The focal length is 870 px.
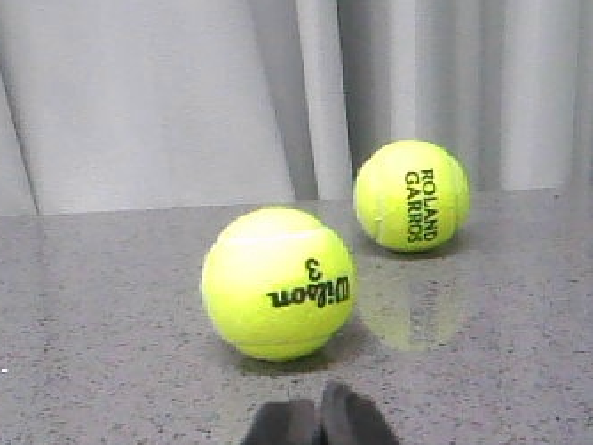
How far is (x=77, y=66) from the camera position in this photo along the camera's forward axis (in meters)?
0.647

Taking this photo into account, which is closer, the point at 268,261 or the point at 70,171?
the point at 268,261

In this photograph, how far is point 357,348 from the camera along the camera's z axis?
402 millimetres

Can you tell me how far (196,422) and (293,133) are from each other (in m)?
0.362

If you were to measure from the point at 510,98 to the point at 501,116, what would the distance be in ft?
0.052

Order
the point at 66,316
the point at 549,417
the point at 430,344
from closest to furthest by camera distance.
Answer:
the point at 549,417 → the point at 430,344 → the point at 66,316

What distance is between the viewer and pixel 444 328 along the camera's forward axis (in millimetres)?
418

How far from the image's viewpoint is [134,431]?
13.47 inches

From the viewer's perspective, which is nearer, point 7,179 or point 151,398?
point 151,398

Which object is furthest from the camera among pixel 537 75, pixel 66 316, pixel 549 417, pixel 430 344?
pixel 537 75

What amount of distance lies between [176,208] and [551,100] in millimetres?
294

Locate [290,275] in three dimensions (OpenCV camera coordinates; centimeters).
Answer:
(-0.3, 2.2, 36.2)

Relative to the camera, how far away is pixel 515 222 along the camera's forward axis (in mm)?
580

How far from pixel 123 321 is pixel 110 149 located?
0.790 feet

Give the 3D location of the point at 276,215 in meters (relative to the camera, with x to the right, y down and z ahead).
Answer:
(-0.009, -0.003, 0.383)

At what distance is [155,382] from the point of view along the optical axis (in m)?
0.382

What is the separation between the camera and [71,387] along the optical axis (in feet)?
1.261

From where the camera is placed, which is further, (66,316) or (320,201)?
(320,201)

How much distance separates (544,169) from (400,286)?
239 millimetres

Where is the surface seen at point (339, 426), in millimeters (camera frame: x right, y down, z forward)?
(5, 25, 107)

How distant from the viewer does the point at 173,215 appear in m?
0.650

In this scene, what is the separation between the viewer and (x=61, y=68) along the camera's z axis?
64.8 centimetres

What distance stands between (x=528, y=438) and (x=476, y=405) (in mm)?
31
